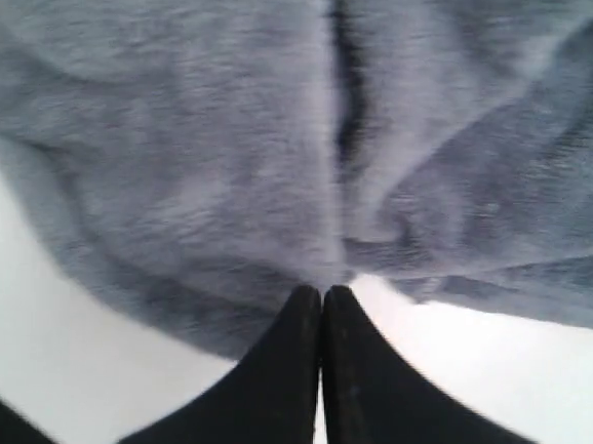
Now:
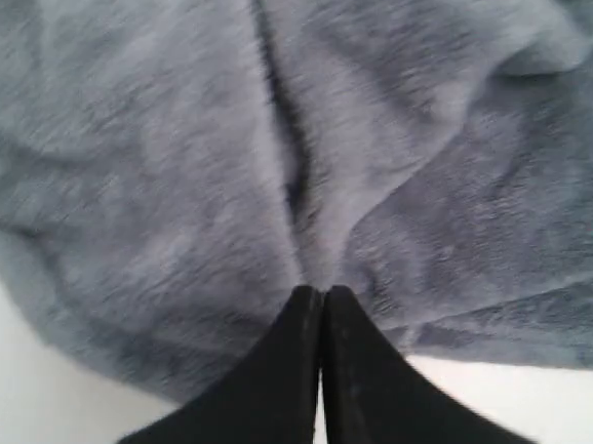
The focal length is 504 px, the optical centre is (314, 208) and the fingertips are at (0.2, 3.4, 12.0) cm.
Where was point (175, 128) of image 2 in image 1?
[221, 65]
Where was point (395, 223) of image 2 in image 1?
[441, 174]
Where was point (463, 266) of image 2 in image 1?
[504, 225]
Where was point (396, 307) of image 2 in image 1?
[425, 259]
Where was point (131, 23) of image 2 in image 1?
out of view
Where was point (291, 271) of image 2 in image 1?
[331, 229]
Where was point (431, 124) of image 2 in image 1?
[507, 79]
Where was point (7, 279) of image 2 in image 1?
[21, 195]
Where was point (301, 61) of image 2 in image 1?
out of view
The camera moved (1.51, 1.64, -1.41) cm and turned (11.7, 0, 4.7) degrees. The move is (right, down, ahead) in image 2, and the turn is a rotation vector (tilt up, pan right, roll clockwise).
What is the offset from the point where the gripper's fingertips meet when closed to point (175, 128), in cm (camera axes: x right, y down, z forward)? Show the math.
Same point in image 1: (221, 65)
Lens distortion: small
Without the rotation = (221, 65) rotated by (-11.7, 0, -4.7) degrees = (217, 179)
Shift in y = 179 - 128 = 51 px
Pixels from centre = 179 - 208 = -29 px
Depth = (focal length * move down - pixels from centre * move ahead) / shift = (504 * 1.64 - (-29) * (-1.41)) / 51 = (826.56 - 40.89) / 51 = 785.67 / 51 = 15.4 cm
Right of the camera = (x - centre x) * depth / focal length = (175 - 314) * 15.4 / 504 = -4.2 cm
Down from the camera = (y - centre y) * depth / focal length = (128 - 208) * 15.4 / 504 = -2.4 cm
From the fingertips = (right, down, depth) - fingertips = (-4.2, -2.4, 15.4) - (0.2, 3.4, 12.0) = (-4.4, -5.8, 3.4) cm
If I closed now, would that point be between the fingertips? no
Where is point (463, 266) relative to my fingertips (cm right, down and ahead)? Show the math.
Same point in image 1: (504, 225)
Lens distortion: small
Without the rotation = (504, 225) rotated by (-11.7, 0, -4.7) degrees = (514, 314)
Shift in x = 514 - 463 = 51 px
Pixels from centre = 514 - 314 = 200 px
Depth = (focal length * move right - pixels from centre * move ahead) / shift = (504 * 1.51 - 200 * (-1.41)) / 51 = (761.04 - (-282)) / 51 = 1043.04 / 51 = 20.5 cm
Right of the camera = (x - centre x) * depth / focal length = (463 - 314) * 20.5 / 504 = 6.1 cm
Down from the camera = (y - centre y) * depth / focal length = (266 - 208) * 20.5 / 504 = 2.4 cm
From the fingertips = (right, down, depth) - fingertips = (6.1, 2.4, 20.5) - (0.2, 3.4, 12.0) = (5.9, -1.0, 8.5) cm
If I closed now, would that point be between the fingertips? no
